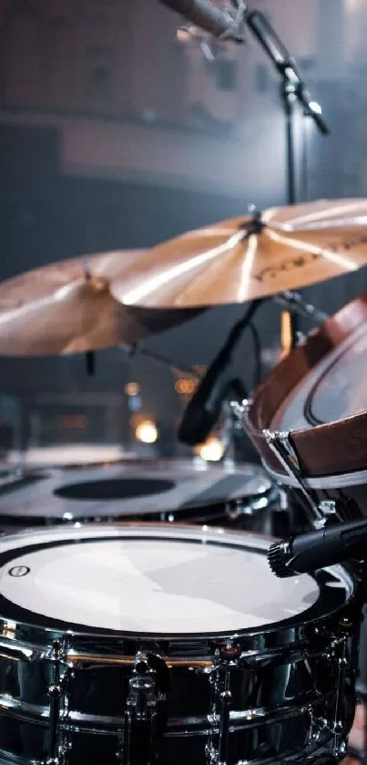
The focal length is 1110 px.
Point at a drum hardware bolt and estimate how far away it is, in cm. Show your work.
Location: (291, 465)
Endpoints: (271, 430), (321, 519)
Size in the image = sqrt((321 - 271)^2 + (519 - 430)^2) = 102 px
Real size ≈ 9.6 cm
Distance = focal length * real size / size in the image = 1110 * 9.6 / 102 = 104.5 cm
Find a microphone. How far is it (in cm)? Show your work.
Location: (213, 388)
Endpoints: (188, 443), (253, 301)
Size in the image = sqrt((253 - 188)^2 + (443 - 301)^2) = 156 px
Real size ≈ 22.8 cm
Distance = focal length * real size / size in the image = 1110 * 22.8 / 156 = 162.2 cm
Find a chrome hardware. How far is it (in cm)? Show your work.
Location: (339, 704)
Endpoints: (337, 755), (345, 638)
Size in the image = sqrt((345 - 337)^2 + (755 - 638)^2) = 117 px
Real size ≈ 10.5 cm
Distance = focal length * real size / size in the image = 1110 * 10.5 / 117 = 99.6 cm
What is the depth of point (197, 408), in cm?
160.8
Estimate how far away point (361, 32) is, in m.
2.129
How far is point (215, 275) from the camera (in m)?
1.397
